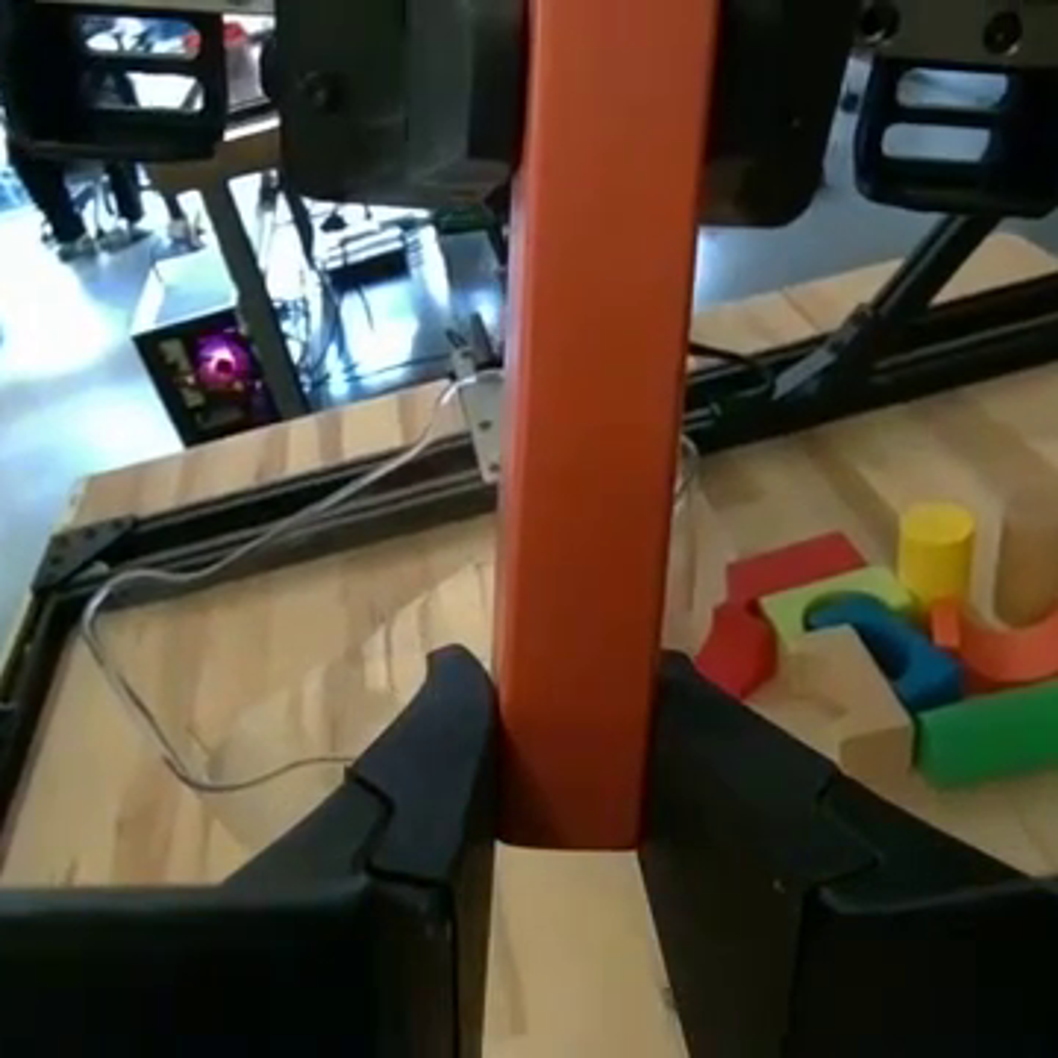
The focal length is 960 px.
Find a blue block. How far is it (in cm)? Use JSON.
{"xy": [918, 665], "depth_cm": 39.3}
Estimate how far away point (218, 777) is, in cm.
47.1
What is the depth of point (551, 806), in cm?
9.1
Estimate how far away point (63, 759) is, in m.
0.51
